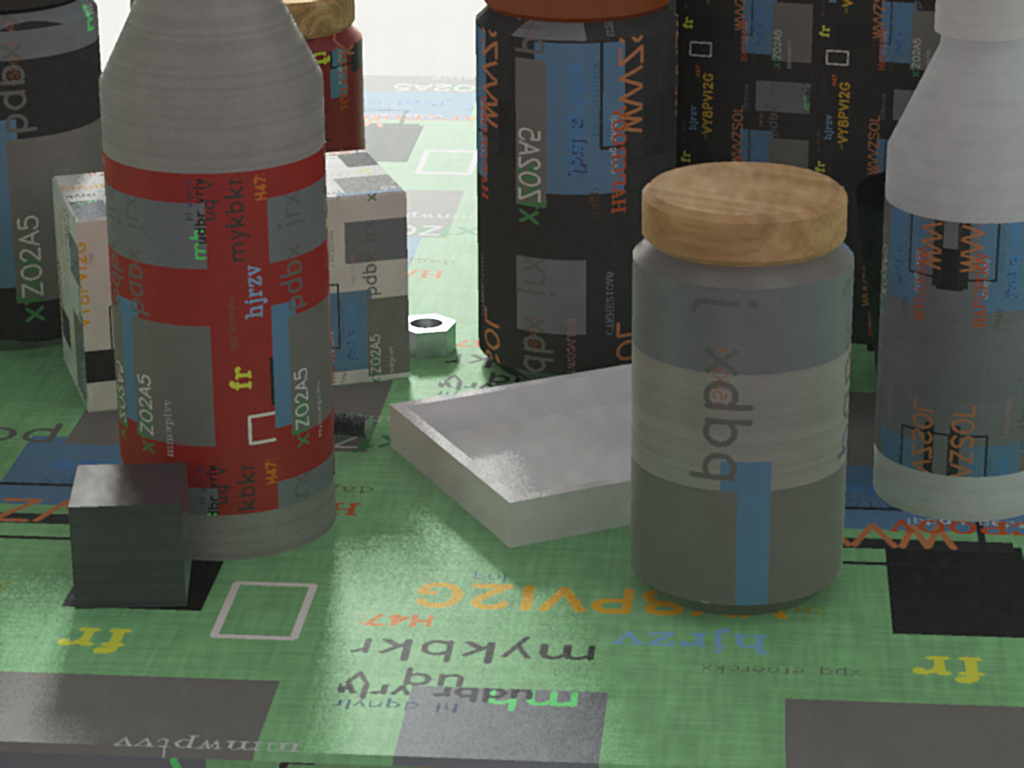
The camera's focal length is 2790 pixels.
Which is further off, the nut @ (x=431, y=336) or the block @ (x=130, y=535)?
The nut

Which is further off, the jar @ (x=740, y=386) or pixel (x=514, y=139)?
Pixel (x=514, y=139)

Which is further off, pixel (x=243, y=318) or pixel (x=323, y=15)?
Pixel (x=323, y=15)

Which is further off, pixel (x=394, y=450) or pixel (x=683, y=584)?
Pixel (x=394, y=450)

